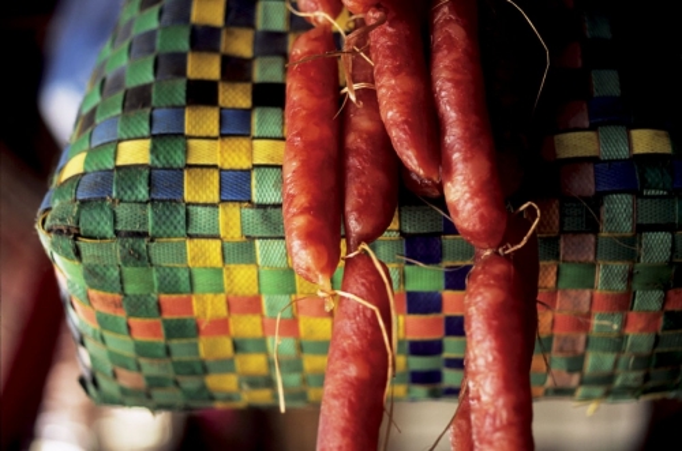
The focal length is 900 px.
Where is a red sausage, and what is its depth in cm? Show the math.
Pixel: (313, 161)
Endpoints: (313, 30), (313, 281)
Span in the image = 281 − 30 = 251 px
Actual span ≈ 14.0 cm
Distance = focal length × actual span / span in the image = 900 × 14.0 / 251 = 50.2 cm
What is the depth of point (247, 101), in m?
0.577
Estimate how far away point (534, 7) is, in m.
0.578
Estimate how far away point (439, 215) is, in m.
0.551
